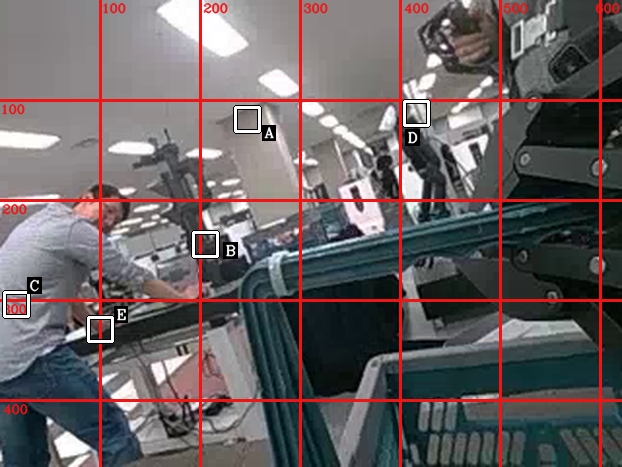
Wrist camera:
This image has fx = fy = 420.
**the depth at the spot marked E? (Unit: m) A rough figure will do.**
2.0 metres.

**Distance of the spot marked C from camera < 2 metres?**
Yes.

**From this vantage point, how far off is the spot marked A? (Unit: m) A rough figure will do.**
6.1 metres.

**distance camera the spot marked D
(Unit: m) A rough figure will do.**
2.7 metres.

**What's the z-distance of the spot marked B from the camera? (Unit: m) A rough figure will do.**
2.2 metres.

